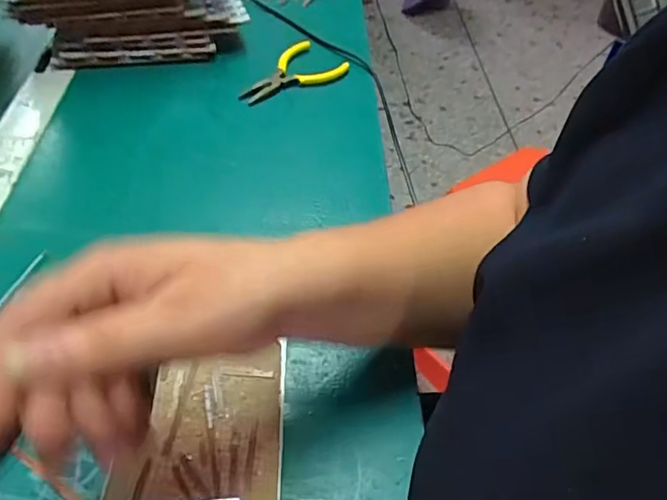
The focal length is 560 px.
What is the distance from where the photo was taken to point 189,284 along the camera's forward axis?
21.6 cm

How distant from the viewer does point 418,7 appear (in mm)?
2660

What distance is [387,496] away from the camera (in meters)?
0.310

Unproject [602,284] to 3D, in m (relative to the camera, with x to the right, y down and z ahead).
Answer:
(0.088, 0.011, 0.180)

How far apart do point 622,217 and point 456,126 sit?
6.374ft

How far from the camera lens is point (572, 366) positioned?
17.6cm

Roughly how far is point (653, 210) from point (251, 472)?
234 millimetres

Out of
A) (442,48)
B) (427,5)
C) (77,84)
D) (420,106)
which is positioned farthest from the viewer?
(427,5)

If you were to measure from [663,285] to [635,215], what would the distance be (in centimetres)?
2.8

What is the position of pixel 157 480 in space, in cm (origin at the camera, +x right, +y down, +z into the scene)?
(-9.0, 11.9, 29.4)

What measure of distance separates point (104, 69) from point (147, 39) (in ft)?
0.174

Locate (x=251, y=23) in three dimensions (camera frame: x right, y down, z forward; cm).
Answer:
(-9.1, -25.2, 63.1)

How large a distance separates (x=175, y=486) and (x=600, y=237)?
23.8cm

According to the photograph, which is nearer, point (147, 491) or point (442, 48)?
point (147, 491)

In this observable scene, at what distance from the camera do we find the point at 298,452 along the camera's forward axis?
0.322 metres

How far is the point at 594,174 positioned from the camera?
21.2 cm

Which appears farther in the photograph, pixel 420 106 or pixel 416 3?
pixel 416 3

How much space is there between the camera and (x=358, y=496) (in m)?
0.309

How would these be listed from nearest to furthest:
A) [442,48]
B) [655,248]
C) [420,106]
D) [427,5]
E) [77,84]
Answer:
[655,248] < [77,84] < [420,106] < [442,48] < [427,5]

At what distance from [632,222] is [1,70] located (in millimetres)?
639

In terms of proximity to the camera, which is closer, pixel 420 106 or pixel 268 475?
pixel 268 475

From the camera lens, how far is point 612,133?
0.216m

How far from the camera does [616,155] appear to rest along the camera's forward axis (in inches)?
8.20
